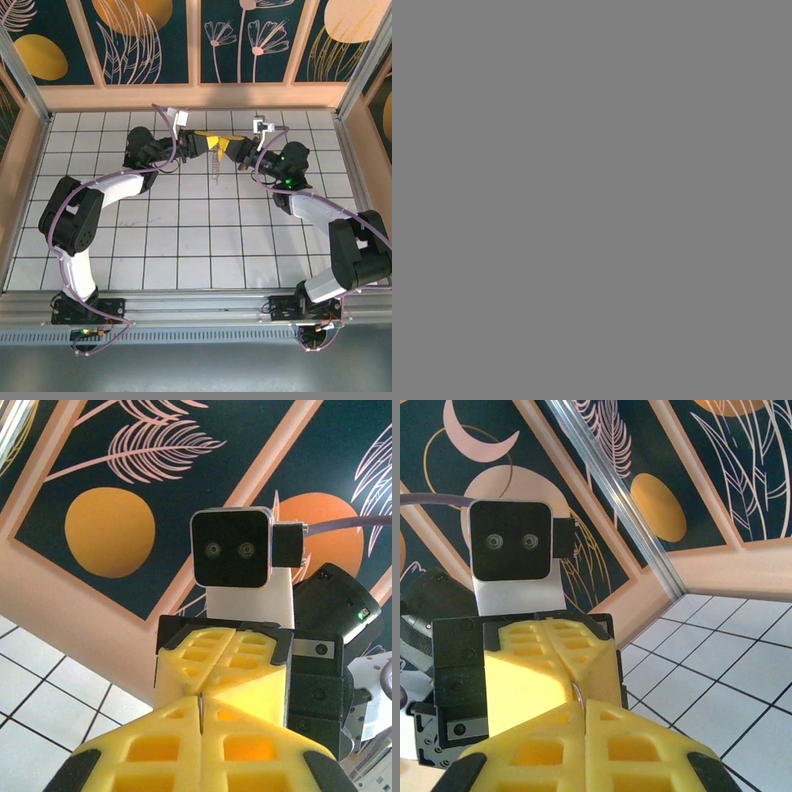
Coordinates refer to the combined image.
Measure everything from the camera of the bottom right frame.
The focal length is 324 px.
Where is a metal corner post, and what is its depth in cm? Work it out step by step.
Position in the image: (619, 507)
Edges: (608, 501), (627, 489)
Span in the image = sqrt((627 - 608)^2 + (501 - 489)^2) = 22 px
Actual span: about 5.3 cm
Depth = focal length * actual span / span in the image = 324 * 5.3 / 22 = 78.1 cm
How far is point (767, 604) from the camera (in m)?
0.588
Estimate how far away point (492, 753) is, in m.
0.063
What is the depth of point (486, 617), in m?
0.167
